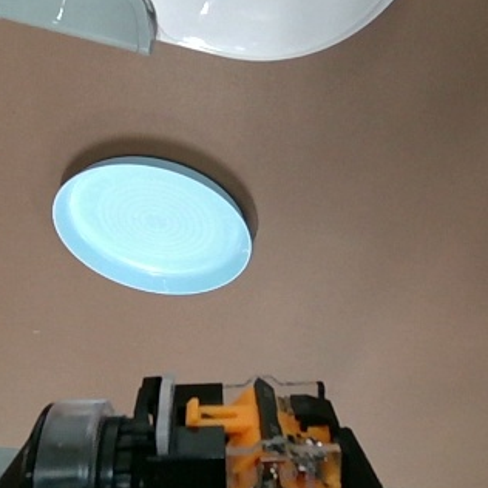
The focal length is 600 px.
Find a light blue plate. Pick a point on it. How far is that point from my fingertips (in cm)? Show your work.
Where the fingertips would meet: at (192, 450), depth ≈ 16.4 cm
Light blue plate: at (147, 223), depth ≈ 56.1 cm
Ahead = object depth - fingertip depth = 56.1 - 16.4 = 39.7 cm
Right of the fingertips ≈ -6.8 cm
Down from the fingertips ≈ -6.9 cm
Distance = √(ahead² + right² + down²) = √(39.7² + (-6.8)² + (-6.9)²) = 40.9 cm
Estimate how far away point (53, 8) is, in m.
0.23
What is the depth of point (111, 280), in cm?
64.8
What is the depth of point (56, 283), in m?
0.67
